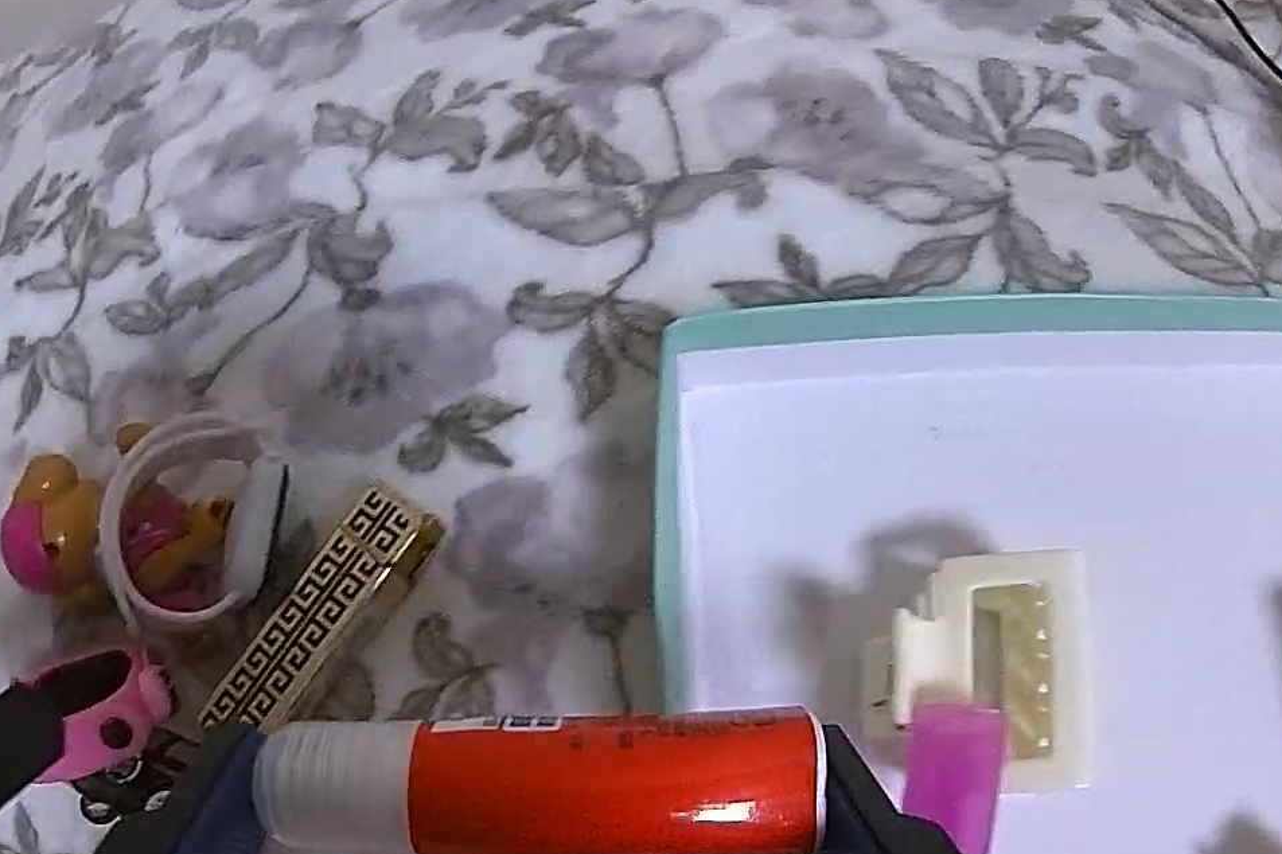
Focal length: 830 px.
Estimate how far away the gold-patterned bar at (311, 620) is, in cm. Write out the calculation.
True size: about 2.2 cm
Edge pixels: (283, 600), (353, 651)
Size in pixels = sqrt((353 - 283)^2 + (651 - 600)^2) = 87 px
Depth = focal length * true size / size in pixels = 830 * 2.2 / 87 = 21.0 cm
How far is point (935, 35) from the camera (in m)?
0.244
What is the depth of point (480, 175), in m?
0.259
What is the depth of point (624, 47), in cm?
27.0
